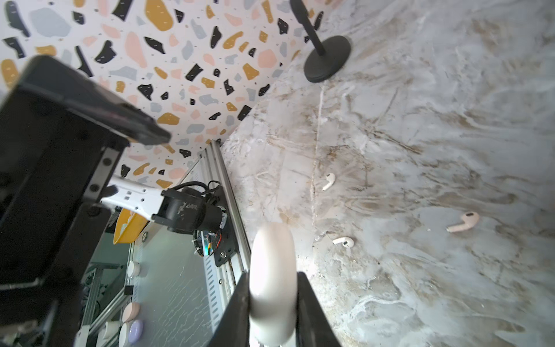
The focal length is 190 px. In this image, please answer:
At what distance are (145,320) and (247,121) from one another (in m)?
0.61

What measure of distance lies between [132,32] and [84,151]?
0.50 metres

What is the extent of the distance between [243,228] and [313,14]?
24.25 inches

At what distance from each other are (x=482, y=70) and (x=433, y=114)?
0.08m

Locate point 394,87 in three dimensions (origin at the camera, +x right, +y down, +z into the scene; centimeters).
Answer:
(21.3, -13.8, 34.0)

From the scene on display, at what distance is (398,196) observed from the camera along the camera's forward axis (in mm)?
276

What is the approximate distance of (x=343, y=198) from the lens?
32.4 centimetres

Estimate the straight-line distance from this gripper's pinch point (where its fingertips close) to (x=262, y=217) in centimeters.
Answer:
33.1

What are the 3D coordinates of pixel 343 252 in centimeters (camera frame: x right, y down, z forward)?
(10.6, 11.4, 29.4)

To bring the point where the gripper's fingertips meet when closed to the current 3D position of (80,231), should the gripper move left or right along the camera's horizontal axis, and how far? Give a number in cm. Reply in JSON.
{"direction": "left", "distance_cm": 13.2}

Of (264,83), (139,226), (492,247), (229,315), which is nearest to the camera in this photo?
(229,315)

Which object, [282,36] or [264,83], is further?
[264,83]

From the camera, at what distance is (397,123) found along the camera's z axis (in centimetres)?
31.5

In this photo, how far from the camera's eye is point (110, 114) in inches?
3.71

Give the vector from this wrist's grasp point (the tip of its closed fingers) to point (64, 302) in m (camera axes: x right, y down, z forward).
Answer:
(-0.126, 0.024, 0.024)

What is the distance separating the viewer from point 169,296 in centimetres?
52.1

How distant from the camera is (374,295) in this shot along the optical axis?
0.25m

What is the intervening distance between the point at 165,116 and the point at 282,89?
37.5 centimetres

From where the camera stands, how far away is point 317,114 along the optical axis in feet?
1.42

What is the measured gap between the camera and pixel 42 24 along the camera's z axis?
1.365 feet

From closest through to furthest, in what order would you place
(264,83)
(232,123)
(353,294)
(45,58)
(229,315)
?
(229,315) → (45,58) → (353,294) → (264,83) → (232,123)

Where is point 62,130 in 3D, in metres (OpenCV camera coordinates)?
(-0.133, -0.024, 0.122)

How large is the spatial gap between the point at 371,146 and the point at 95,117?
34.3cm

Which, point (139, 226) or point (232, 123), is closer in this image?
point (232, 123)

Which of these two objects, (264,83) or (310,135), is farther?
(264,83)

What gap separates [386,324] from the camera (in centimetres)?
23.4

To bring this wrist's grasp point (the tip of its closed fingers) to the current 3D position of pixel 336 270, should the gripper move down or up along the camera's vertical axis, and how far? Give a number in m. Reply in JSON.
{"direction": "down", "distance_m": 0.088}
